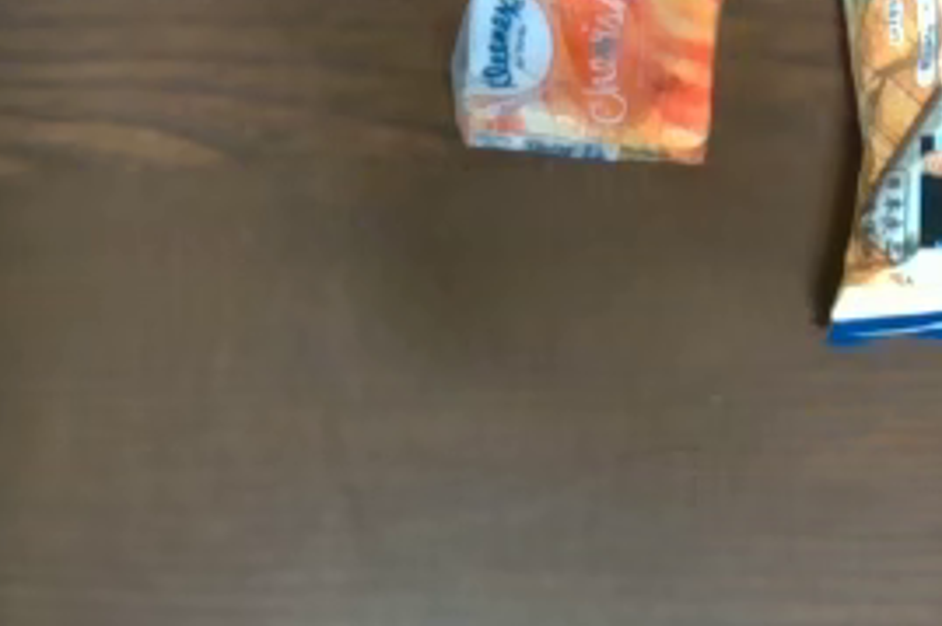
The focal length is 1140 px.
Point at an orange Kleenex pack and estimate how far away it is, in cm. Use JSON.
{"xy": [590, 29], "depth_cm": 32.5}
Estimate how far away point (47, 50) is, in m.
0.361
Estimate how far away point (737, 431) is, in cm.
33.7
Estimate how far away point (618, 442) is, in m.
0.338
